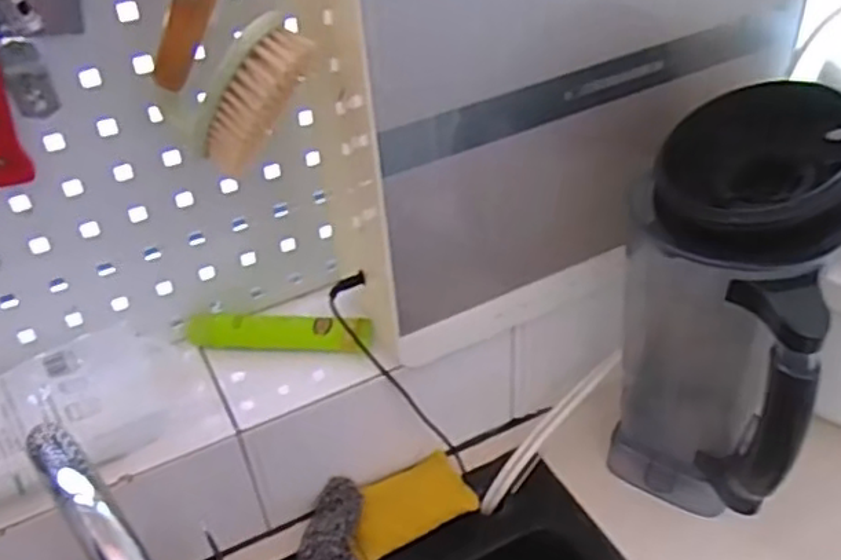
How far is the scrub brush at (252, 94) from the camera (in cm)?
51.3
